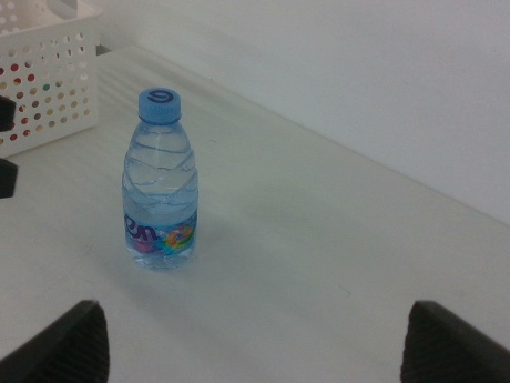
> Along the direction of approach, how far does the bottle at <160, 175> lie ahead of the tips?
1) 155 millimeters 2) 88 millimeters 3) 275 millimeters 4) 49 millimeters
3) 275 millimeters
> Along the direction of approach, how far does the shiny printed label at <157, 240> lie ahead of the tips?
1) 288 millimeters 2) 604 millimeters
1) 288 millimeters
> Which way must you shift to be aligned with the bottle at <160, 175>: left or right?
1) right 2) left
2) left
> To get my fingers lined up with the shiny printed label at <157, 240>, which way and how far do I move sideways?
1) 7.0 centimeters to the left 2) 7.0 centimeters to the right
1) 7.0 centimeters to the left
